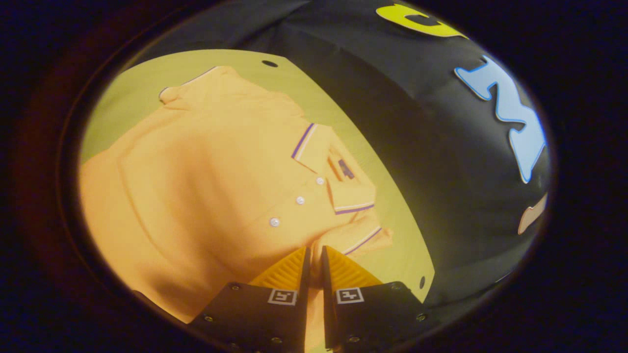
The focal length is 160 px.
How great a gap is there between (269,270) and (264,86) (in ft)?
1.067

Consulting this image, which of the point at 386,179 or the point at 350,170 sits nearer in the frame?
the point at 350,170

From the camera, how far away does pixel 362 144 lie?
37.3 centimetres

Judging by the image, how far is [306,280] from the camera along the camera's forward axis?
82 mm

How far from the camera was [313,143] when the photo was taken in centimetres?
21.5

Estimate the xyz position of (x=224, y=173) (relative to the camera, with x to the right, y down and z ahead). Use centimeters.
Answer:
(-7.8, -0.7, 12.0)

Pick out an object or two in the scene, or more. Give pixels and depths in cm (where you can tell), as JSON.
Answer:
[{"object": "purple-striped collar", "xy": [306, 142], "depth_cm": 20.8}, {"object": "orange polo shirt", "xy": [206, 176], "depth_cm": 10.7}, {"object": "wooden table", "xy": [142, 78]}]

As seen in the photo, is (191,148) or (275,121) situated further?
(275,121)

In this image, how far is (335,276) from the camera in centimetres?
8.7

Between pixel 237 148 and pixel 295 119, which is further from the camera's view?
pixel 295 119

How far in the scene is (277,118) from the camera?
0.194 m

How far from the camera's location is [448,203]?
1.042 ft

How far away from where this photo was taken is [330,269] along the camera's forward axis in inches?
3.81

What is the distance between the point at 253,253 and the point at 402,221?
34.1 cm

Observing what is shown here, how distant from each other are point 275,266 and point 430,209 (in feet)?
1.492

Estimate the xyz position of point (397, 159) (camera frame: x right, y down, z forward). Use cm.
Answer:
(22.5, -6.7, 38.5)

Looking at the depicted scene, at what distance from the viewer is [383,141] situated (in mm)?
391

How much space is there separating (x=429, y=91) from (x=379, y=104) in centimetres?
15.0
